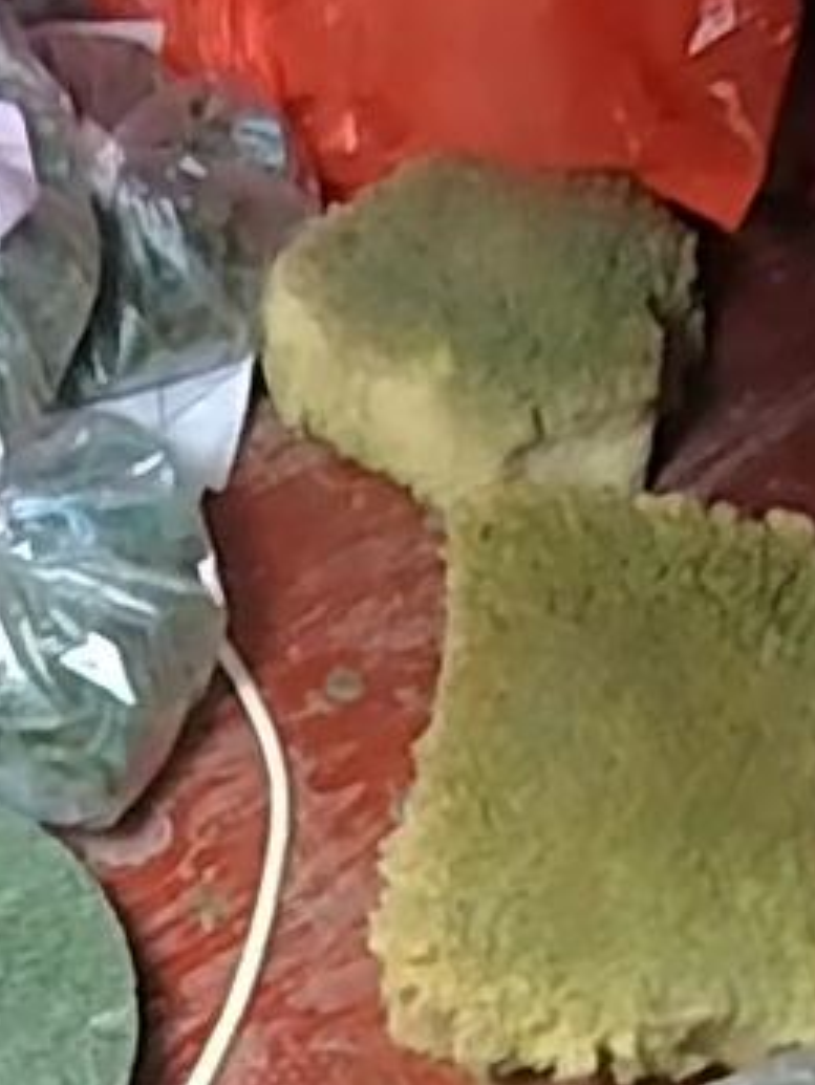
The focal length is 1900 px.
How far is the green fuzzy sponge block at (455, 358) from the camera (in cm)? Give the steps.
Edge pixels: (261, 331), (706, 331)
Actual size ≈ 11.7 cm
Apparent size = 706 - 261 = 445 px
Depth = focal length × actual size / apparent size = 1900 × 11.7 / 445 = 50.0 cm
